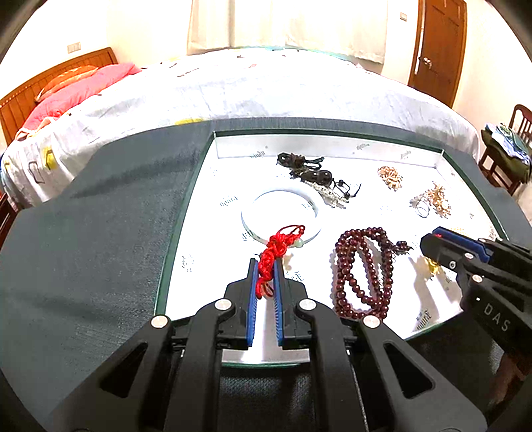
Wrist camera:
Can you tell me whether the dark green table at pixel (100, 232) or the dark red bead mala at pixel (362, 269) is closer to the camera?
Depth-wise, of the dark green table at pixel (100, 232) and the dark red bead mala at pixel (362, 269), the nearer is the dark red bead mala.
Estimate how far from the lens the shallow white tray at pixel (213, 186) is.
The shallow white tray at pixel (213, 186) has a depth from the camera of 0.196 meters.
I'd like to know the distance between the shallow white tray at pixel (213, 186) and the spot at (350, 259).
Going straight from the shallow white tray at pixel (213, 186) to the spot at (350, 259) covers 0.140 meters.
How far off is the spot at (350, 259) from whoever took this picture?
From the lens, the spot at (350, 259) is about 0.132 meters away.
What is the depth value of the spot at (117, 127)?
From the look of it, the spot at (117, 127) is 0.354 meters from the camera.
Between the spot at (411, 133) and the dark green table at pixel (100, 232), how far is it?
The direct distance between the dark green table at pixel (100, 232) and the spot at (411, 133) works out to 0.559 meters.
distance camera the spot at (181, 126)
Seen from the camera, the spot at (181, 126) lies at a depth of 0.334 meters.
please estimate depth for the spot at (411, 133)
In camera coordinates, the spot at (411, 133) has a depth of 0.344 meters.
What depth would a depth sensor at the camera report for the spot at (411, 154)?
The spot at (411, 154) sits 0.222 meters from the camera.
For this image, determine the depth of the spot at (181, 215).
Seen from the camera, the spot at (181, 215) lies at a depth of 0.133 meters.
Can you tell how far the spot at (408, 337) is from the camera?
In camera coordinates, the spot at (408, 337) has a depth of 0.094 meters.
